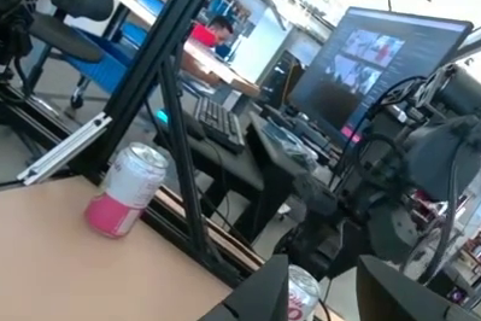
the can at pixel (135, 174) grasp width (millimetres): 61
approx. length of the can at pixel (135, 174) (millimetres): 127
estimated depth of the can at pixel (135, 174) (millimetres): 492
